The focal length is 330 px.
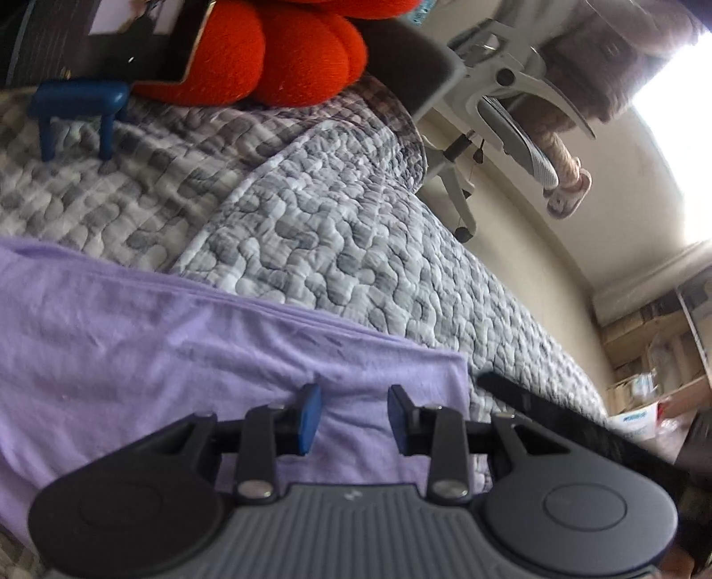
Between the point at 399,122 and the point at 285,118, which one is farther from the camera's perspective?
the point at 399,122

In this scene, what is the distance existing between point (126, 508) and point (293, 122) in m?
0.32

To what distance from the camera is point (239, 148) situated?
0.775 ft

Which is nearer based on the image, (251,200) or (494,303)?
(251,200)

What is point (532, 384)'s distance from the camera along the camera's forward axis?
30.1cm

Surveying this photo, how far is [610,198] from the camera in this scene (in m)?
1.49

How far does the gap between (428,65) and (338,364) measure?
443 mm

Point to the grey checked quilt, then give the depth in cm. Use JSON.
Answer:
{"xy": [338, 231], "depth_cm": 22.5}

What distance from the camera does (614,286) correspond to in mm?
1783

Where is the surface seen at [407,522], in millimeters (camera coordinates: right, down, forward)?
(10, 38, 52)

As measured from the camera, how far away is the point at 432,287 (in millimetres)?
260

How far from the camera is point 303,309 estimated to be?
0.585 feet

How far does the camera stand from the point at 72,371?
0.347ft

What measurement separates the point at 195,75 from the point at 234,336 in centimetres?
20.5

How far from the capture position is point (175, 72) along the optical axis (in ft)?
0.49

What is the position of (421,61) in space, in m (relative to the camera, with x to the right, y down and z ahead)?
(0.099, -0.362, 0.368)

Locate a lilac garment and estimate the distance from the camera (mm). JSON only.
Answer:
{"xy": [178, 346], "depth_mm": 137}

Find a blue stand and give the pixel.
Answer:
(79, 112)

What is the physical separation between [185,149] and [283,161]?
78 millimetres

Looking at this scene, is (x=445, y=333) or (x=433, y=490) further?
(x=445, y=333)
